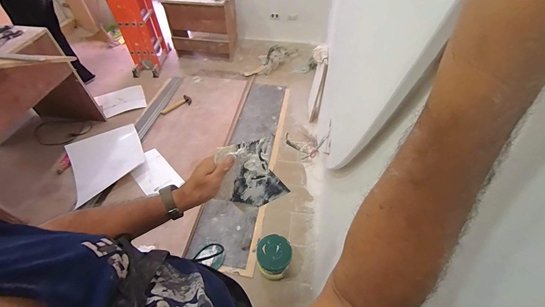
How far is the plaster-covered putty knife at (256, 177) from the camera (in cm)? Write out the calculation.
Edge pixels: (215, 198), (283, 182)
Real span parallel to the image plane ≈ 13.3 cm
Apparent span = sqrt((283 - 215)^2 + (198 - 182)^2) = 70 px
Focal length ≈ 250 px
Depth = focal length * real span / apparent span = 250 * 13.3 / 70 = 47.5 cm
